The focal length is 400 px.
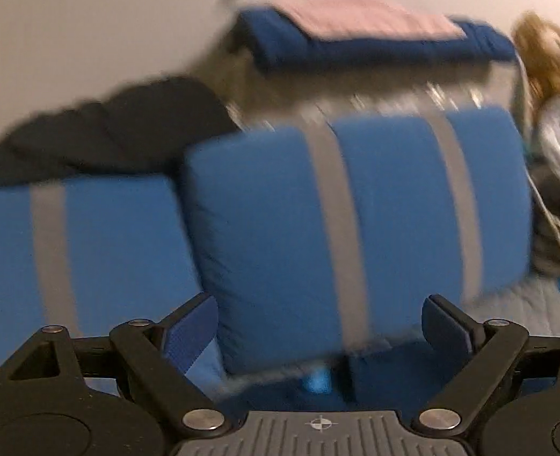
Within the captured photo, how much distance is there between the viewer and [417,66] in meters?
0.64

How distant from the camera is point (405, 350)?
1.633 ft

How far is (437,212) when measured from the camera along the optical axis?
0.55 meters

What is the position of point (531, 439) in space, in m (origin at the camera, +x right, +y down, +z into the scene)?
(0.040, 0.036, 0.047)

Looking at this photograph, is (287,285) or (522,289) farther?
(522,289)

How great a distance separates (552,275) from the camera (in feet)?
2.00

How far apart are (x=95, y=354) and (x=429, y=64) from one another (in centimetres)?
66.6

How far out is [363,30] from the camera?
531 millimetres

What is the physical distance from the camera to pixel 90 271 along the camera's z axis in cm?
42.8

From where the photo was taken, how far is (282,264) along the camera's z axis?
1.629 feet

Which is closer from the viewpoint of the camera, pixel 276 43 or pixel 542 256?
pixel 276 43

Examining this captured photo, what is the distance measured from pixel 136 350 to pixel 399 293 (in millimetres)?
505

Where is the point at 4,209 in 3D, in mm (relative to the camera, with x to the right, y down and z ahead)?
(-341, -16, 393)

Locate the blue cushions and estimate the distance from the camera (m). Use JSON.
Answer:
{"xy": [356, 222], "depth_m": 0.518}

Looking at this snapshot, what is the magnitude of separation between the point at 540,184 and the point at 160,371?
765 mm

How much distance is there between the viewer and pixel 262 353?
1.665ft

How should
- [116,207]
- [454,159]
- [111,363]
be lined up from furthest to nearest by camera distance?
[454,159] → [116,207] → [111,363]

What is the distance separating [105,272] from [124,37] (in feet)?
1.59
